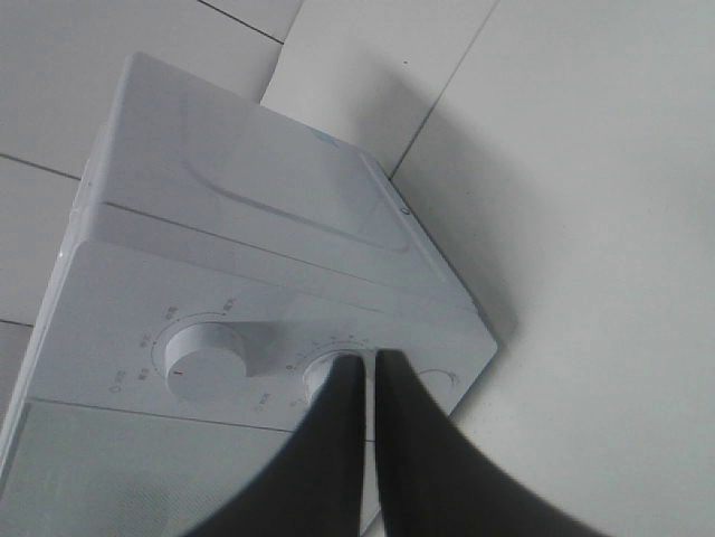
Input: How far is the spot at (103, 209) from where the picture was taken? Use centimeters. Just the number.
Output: 24.3
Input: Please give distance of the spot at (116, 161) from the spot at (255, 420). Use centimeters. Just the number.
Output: 15.4
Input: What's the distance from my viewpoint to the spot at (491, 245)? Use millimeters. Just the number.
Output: 382
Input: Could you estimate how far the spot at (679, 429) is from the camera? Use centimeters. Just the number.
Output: 24.2
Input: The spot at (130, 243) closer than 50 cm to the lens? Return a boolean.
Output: True
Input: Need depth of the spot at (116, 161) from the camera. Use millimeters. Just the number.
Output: 282
